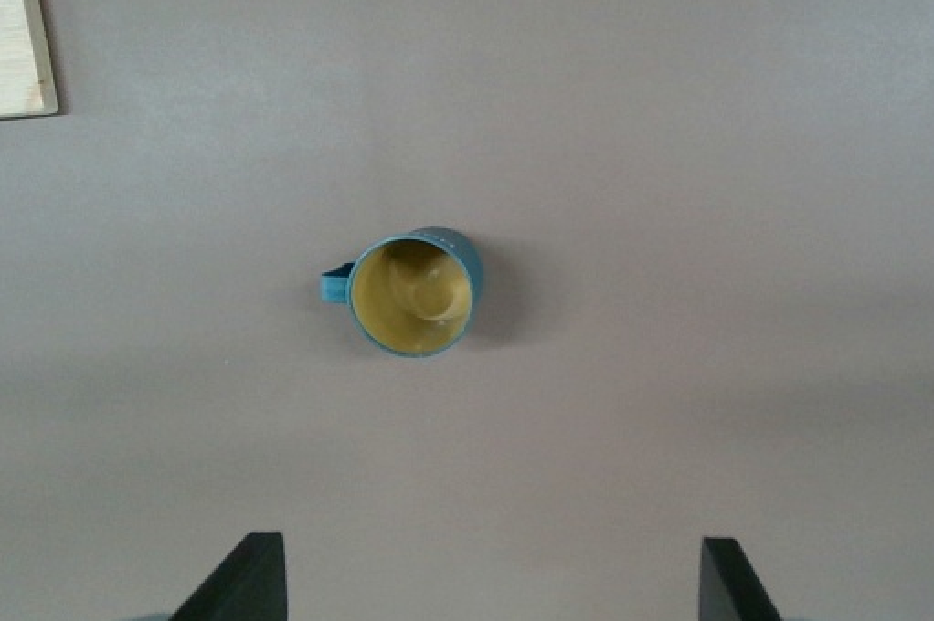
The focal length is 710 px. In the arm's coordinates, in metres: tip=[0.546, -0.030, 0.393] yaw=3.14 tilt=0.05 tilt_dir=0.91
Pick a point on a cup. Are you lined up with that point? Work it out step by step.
Cup: pixel (413, 284)
Spot straight below the gripper: (541, 293)
Offset right in the image ≈ -0.099 m
Offset up in the image ≈ 0.010 m
Image right, in the arm's axes = (cos(yaw), sin(yaw)) = (cos(3.14), sin(3.14)) = (-1.000, 0.002)
Image up, in the arm's axes = (-sin(yaw), cos(yaw)) = (-0.002, -1.000)
Move = offset right × image right + offset up × image up = -0.099 × (-1.000, 0.002) + 0.010 × (-0.002, -1.000) = (0.099, -0.010) m
Goal = tip + move = (0.546, -0.030) + (0.099, -0.010) = (0.645, -0.040) m
Distance to move = √(0.099² + (-0.010)²) = 0.100 m
Lined up (within 0.02 m)? 0.100 ≥ 0.02, so no
